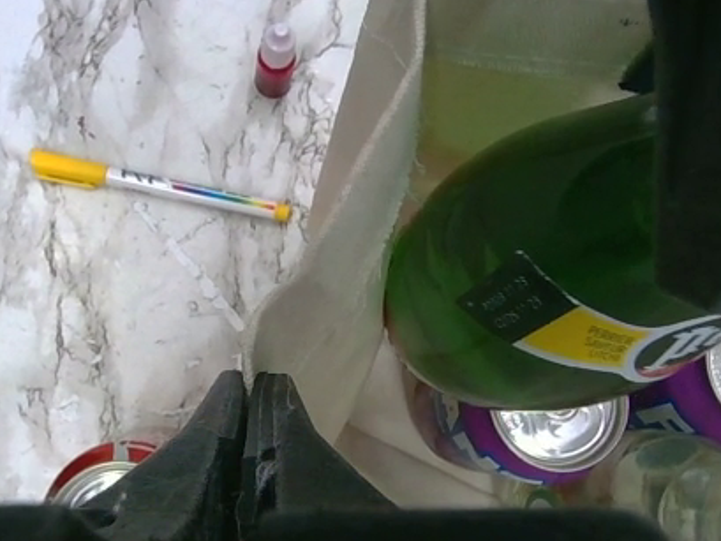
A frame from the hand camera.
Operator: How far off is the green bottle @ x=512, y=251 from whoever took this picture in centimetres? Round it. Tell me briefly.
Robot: It's 13 cm away.
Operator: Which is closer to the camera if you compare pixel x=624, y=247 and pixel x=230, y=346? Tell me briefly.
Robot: Looks like pixel x=624, y=247.
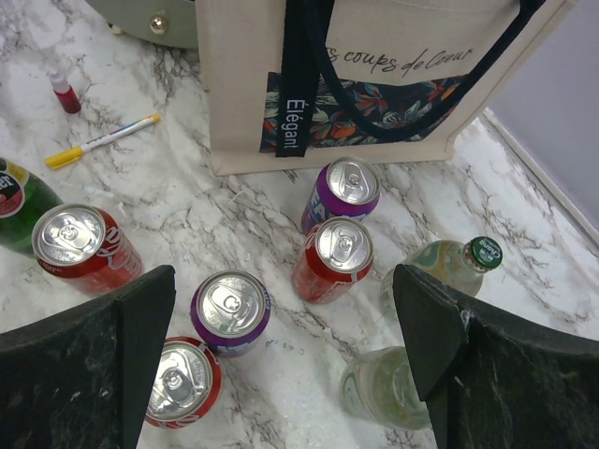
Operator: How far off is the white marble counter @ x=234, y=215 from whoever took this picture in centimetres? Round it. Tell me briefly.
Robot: It's 44 cm away.
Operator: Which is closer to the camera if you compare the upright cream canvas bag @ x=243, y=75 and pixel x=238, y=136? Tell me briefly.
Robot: Looks like the upright cream canvas bag @ x=243, y=75.
